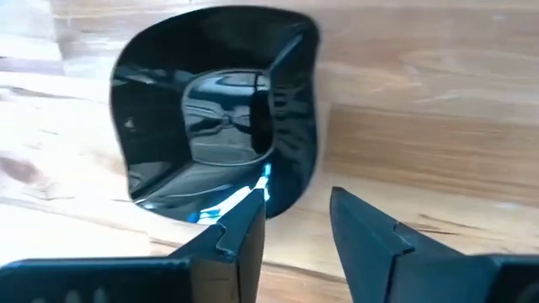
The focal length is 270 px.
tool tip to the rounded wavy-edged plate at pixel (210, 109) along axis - 24mm
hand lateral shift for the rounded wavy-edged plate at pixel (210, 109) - left by 39mm
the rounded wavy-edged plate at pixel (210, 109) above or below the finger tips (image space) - above
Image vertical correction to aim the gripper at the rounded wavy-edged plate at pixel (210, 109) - up
